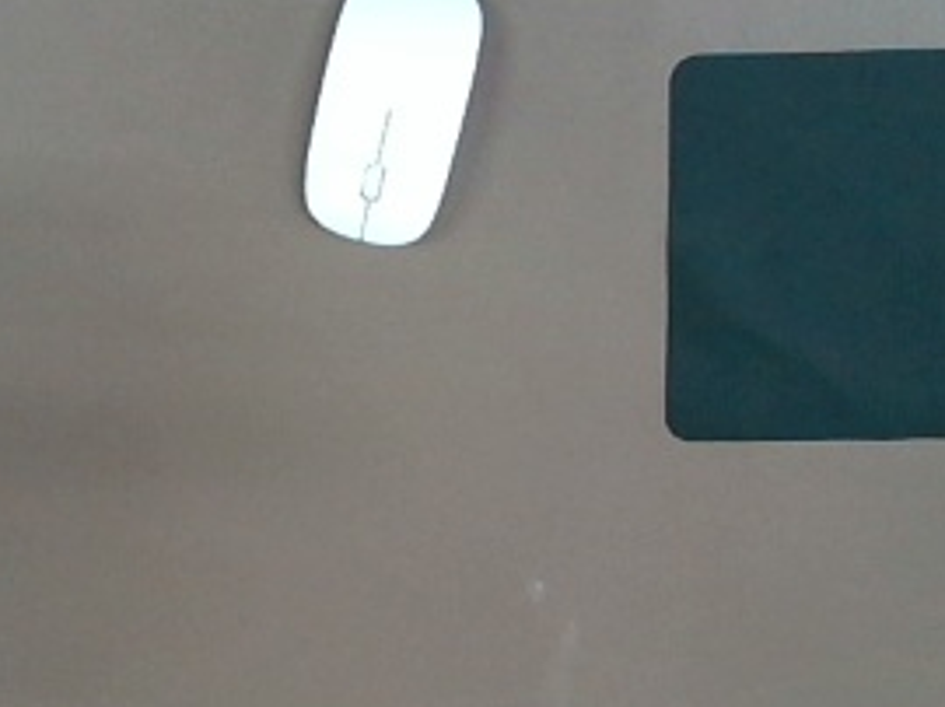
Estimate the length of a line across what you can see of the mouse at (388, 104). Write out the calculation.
True span ≈ 5.7 cm
Endpoints: (323, 88), (459, 122)
Span in pixels = √((459 − 323)² + (122 − 88)²) = 140 px
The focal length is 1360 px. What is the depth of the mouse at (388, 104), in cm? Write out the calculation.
Depth = focal length × true span ÷ span in pixels = 1360 × 5.7 ÷ 140 = 55.4 cm
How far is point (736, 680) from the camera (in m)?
0.61
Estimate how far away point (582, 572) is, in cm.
60.0
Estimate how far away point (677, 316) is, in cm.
57.1
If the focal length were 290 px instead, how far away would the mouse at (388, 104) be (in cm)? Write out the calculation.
Depth = focal length × true span ÷ span in pixels = 290 × 5.7 ÷ 140 = 11.8 cm
